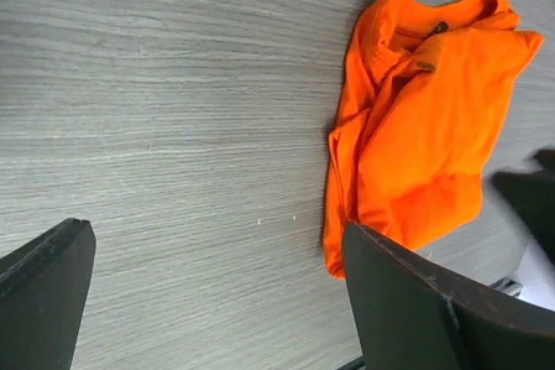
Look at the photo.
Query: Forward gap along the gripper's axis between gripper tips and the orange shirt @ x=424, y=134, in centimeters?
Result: 15.2 cm.
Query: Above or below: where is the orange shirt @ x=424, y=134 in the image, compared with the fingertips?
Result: Above.
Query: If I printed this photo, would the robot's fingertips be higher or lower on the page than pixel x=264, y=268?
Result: Higher.
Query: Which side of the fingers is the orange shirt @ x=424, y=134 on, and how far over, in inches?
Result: Right by 5.6 in.
